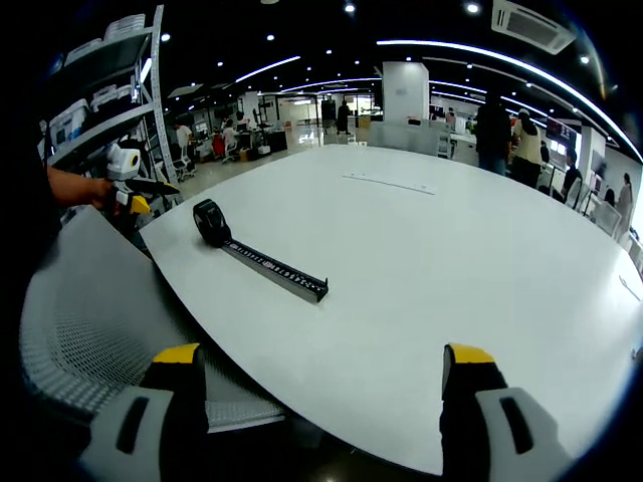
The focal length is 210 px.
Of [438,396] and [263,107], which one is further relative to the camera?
[263,107]

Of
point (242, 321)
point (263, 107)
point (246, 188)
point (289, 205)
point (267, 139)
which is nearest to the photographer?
point (242, 321)

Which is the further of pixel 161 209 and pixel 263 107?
pixel 263 107

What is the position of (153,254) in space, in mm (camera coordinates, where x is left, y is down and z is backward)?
(408, 13, -382)

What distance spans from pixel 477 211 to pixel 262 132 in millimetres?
5094

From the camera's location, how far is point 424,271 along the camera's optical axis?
0.295 m

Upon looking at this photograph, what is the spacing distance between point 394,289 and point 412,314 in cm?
4.6

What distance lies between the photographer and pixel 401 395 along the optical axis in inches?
6.31

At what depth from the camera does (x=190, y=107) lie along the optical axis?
4478 mm

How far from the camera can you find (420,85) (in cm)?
348.1

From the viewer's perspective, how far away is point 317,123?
4.932 metres

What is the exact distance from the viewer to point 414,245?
348 millimetres

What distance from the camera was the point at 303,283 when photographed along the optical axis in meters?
0.276

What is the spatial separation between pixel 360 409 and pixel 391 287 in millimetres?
165

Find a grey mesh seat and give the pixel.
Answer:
(89,332)

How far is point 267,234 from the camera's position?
1.321 feet

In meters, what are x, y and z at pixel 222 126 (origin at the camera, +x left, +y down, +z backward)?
(2.861, -3.416, -4.673)

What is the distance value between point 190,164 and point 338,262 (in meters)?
5.548
